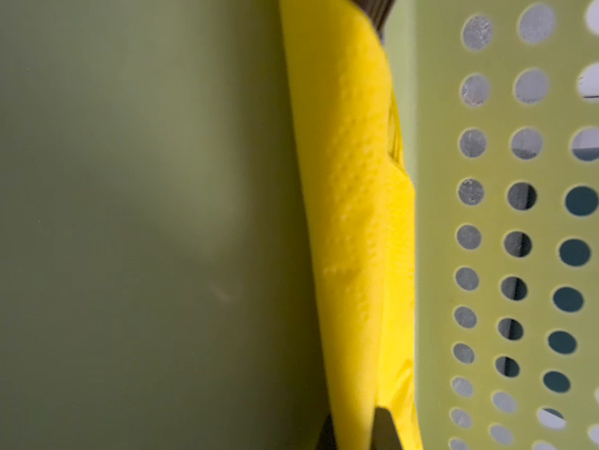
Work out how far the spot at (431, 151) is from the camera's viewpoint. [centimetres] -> ~11.5 centimetres
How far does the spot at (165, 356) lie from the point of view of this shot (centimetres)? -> ~6.5 centimetres
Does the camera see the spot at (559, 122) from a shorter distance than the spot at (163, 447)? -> no
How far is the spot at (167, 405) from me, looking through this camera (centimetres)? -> ~6.7 centimetres
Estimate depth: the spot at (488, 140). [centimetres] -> ~10.2 centimetres
